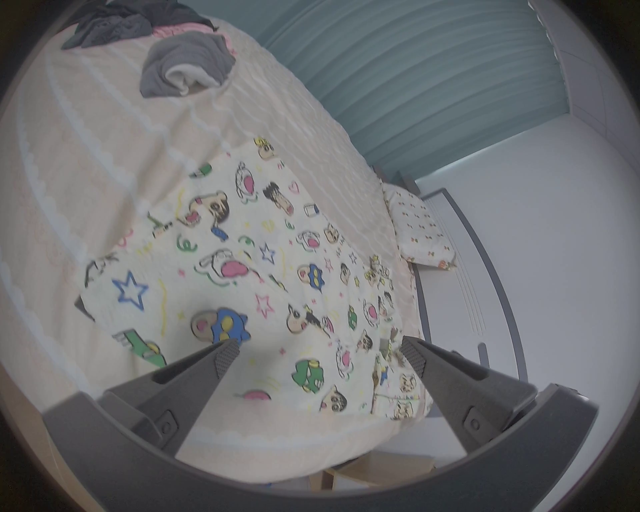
pixel (355, 136) range from camera: 1252 millimetres
pixel (331, 148) range from camera: 616 millimetres
pixel (398, 197) range from camera: 1045 millimetres
pixel (300, 137) range from camera: 427 millimetres
pixel (440, 248) range from camera: 835 millimetres
pixel (407, 131) range from camera: 1154 millimetres
